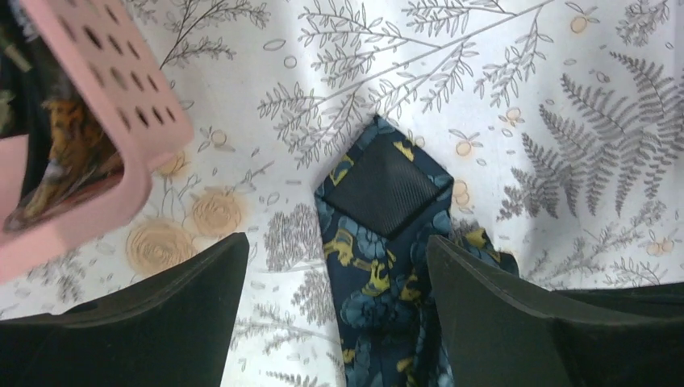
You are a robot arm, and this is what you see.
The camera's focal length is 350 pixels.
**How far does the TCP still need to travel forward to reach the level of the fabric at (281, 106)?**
2.9 inches

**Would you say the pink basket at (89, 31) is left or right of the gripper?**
left

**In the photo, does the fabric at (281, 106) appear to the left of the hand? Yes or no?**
yes

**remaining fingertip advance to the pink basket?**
1.4 inches

